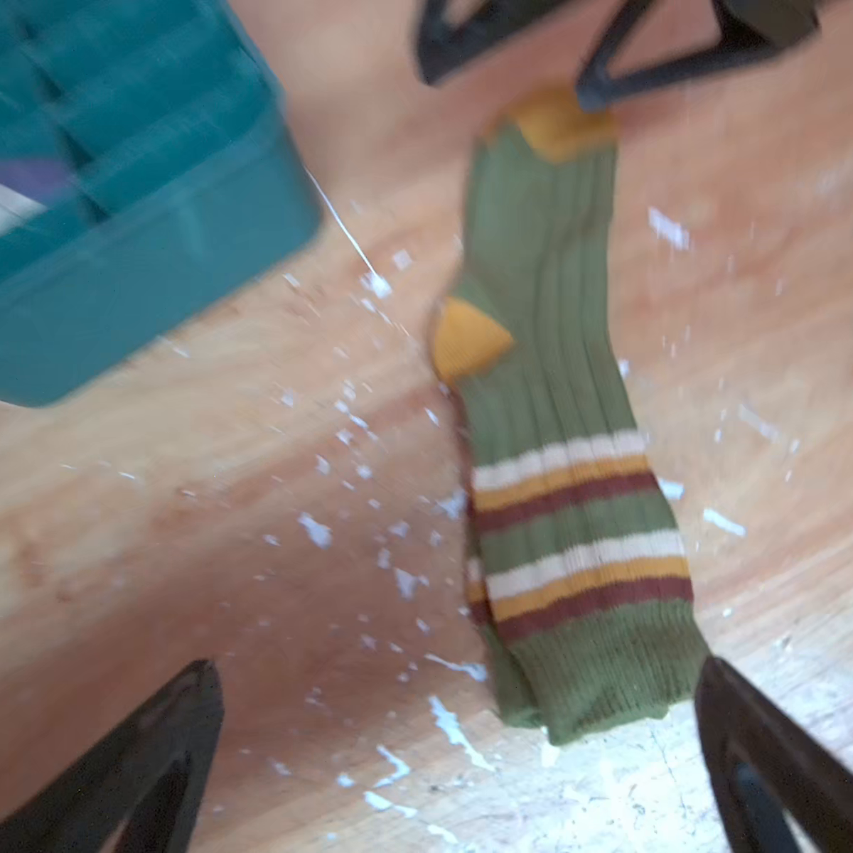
In a sideways sweep starting at the far left edge of the camera view, does the gripper line up with the sock located at column 580, row 543 before or after its current spot?
after
Which side of the gripper, left or right, faces toward the sock located at column 580, row 543 in the camera image?
right
Would tapping the dark green divided tray located at column 135, row 90 from the right move it closer to the middle of the image?
no
